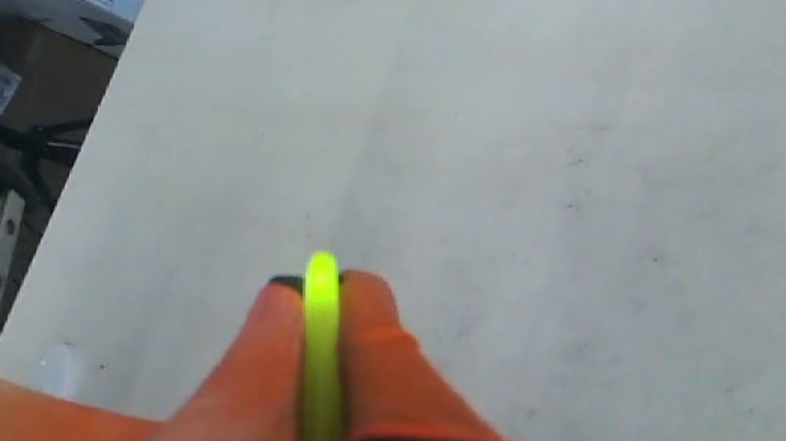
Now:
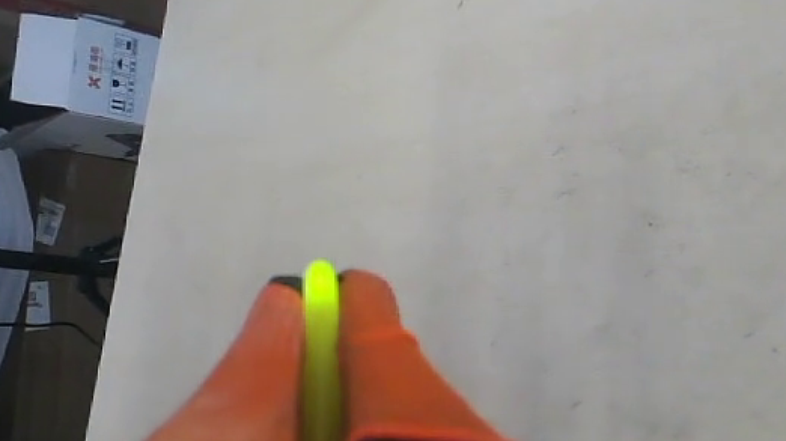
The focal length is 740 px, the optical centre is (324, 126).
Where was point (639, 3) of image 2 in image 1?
[698, 37]
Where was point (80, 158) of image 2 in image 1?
[47, 34]
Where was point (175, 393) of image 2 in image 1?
[113, 297]
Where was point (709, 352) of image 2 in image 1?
[682, 396]
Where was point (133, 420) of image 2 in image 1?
[62, 312]
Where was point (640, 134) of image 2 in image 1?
[666, 168]
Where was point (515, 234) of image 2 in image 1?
[510, 232]
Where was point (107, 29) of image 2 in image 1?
out of view
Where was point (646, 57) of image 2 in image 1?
[692, 93]
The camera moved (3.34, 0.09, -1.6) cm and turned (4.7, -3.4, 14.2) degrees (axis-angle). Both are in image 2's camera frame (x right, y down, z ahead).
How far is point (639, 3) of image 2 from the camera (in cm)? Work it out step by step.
In image 1: (698, 37)
Lens distortion: small
Corrected for the turn = (698, 37) rotated by (-4.7, 3.4, -14.2) degrees = (723, 0)
Shift in x = 723 - 639 = 84 px
Pixels from centre = 723 - 324 = 399 px
Depth = (focal length * move right - pixels from centre * move ahead) / shift = (740 * 3.34 - 399 * (-1.6)) / 84 = (2471.6 - (-638.4)) / 84 = 3110 / 84 = 37.0 cm
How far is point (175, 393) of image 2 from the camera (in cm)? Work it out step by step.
In image 1: (113, 297)
Lens distortion: small
Corrected for the turn = (113, 297) rotated by (-4.7, 3.4, -14.2) degrees = (211, 401)
Shift in x = 211 - 175 = 36 px
Pixels from centre = 211 - 324 = -113 px
Depth = (focal length * move right - pixels from centre * move ahead) / shift = (740 * 3.34 - (-113) * (-1.6)) / 36 = (2471.6 - 180.8) / 36 = 2290.8 / 36 = 63.6 cm
